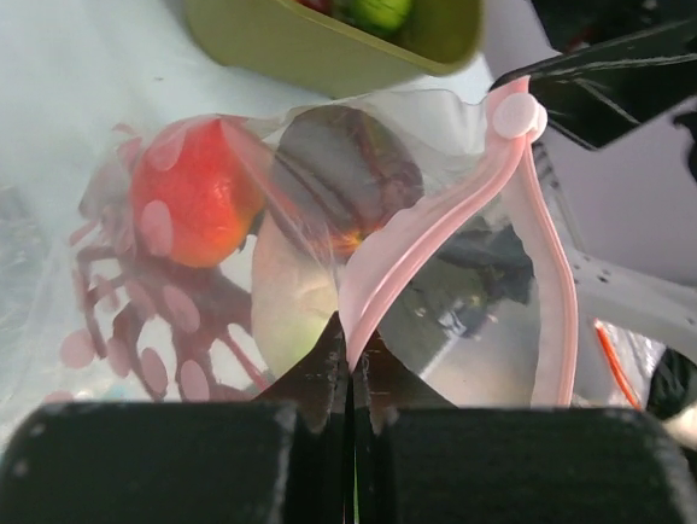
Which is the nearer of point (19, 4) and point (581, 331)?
point (19, 4)

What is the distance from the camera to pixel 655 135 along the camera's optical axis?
0.67m

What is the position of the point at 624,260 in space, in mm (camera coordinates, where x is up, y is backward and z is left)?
(4, -814, -474)

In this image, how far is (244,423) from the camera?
3.6 cm

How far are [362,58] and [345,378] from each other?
14.57 inches

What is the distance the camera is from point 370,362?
0.336ft

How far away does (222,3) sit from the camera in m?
0.38

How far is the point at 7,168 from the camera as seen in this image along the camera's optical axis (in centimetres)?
37.9

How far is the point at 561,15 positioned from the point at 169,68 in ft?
1.17

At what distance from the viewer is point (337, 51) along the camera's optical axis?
0.40 metres

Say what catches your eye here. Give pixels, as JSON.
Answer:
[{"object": "zipper", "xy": [419, 237]}]

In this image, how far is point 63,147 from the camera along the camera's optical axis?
40.2cm

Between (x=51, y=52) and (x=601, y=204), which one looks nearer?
(x=51, y=52)

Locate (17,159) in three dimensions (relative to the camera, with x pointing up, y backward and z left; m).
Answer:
(0.082, -0.383, 0.266)

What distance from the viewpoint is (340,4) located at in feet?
1.78

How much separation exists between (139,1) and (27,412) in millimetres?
369

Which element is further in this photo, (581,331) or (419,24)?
(581,331)

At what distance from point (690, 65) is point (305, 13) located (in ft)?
0.81
